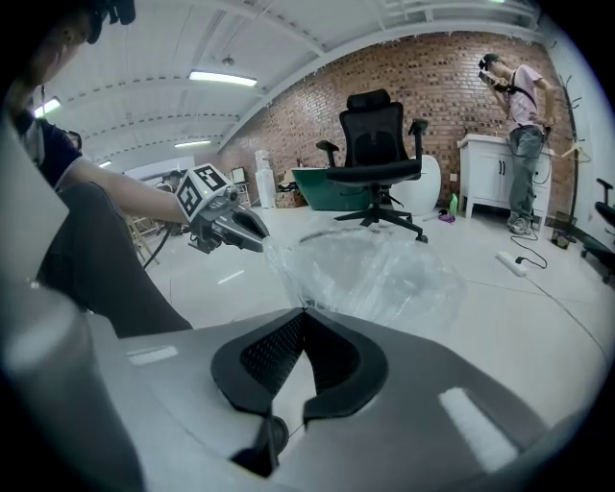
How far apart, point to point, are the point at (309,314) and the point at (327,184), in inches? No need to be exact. 72 in
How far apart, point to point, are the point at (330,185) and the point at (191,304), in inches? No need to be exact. 69 in
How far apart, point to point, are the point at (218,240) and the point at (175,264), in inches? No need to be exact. 49 in
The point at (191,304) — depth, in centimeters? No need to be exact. 55 cm
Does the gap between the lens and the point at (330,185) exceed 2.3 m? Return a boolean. False
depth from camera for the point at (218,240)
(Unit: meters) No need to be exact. 0.26 m
